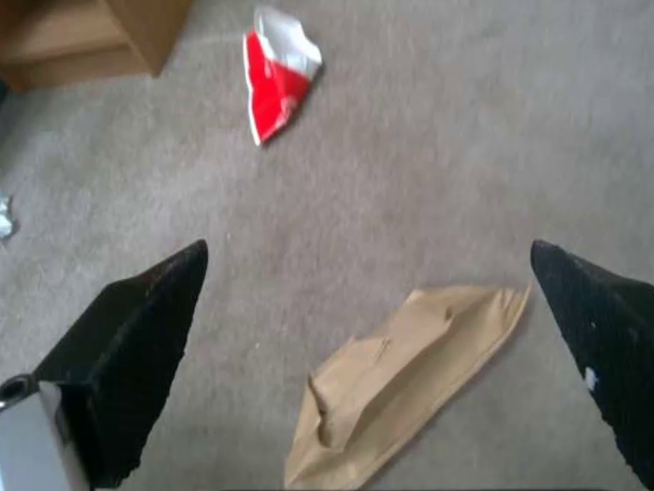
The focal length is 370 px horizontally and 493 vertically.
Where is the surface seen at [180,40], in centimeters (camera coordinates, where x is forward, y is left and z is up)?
(66.4, 26.4, 27.6)

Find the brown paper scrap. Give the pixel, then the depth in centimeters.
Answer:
[403, 376], 29.0 centimeters

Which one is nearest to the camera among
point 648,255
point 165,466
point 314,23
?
point 648,255

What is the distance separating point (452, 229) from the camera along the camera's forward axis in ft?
1.151

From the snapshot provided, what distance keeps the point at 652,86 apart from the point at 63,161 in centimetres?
82.7

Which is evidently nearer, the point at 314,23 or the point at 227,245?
the point at 227,245

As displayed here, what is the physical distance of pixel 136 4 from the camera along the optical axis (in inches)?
23.69

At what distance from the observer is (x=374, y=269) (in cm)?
36.3

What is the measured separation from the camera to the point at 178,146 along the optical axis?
21.44 inches

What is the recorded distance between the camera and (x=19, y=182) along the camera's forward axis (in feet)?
2.191

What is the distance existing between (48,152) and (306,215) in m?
0.553

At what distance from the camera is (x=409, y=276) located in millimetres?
347

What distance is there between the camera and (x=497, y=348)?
28.1 centimetres

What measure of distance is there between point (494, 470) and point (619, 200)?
20.6 cm

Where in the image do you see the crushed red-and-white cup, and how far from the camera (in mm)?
(278, 81), 480 mm

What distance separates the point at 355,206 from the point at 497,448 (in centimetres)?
21.8

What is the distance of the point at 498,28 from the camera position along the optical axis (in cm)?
42.9

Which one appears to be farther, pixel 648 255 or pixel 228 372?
pixel 228 372

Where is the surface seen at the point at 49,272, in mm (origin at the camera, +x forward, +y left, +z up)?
(538, 404, -29)
